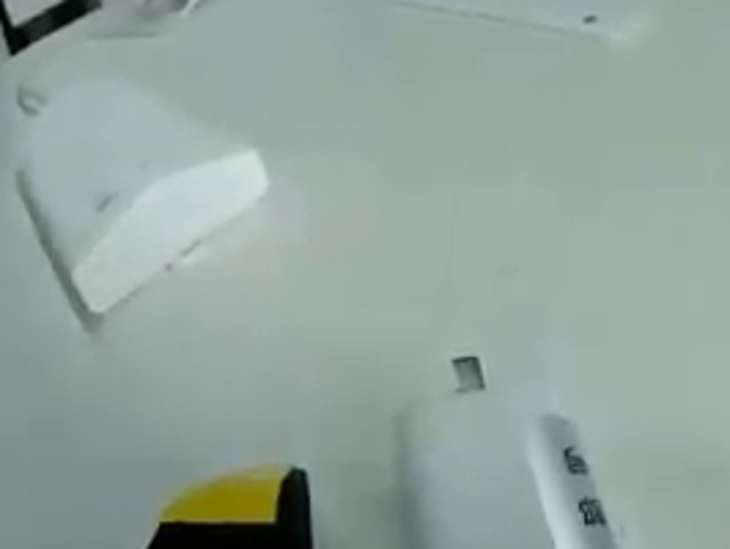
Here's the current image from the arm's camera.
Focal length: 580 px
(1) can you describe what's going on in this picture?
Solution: it's a close view of a pale surface with a few whitish objects on it, including a wedge-like one on the left and a blocky one near the bottom with a small metallic tip. a white cylinder with dark markings is at the lower right, and a yellow and black piece pokes in from the bottom edge.
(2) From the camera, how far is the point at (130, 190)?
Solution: Approx. 21 cm.
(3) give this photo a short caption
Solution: white objects on a pale surface
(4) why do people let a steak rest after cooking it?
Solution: resting helps the meat hold onto its juices when you cut it.
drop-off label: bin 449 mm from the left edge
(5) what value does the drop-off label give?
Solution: 449 mm
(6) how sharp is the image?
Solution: it's pretty blurry and soft, with little fine detail.
